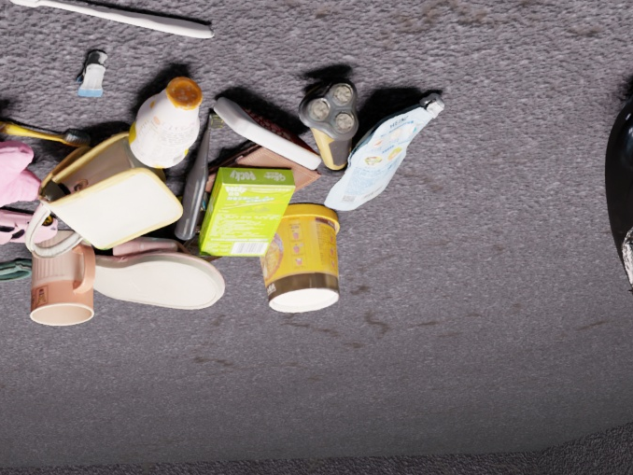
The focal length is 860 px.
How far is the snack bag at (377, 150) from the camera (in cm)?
94.5
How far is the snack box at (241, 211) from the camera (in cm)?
100.8
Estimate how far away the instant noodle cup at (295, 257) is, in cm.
113.5
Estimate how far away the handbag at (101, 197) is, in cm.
95.3
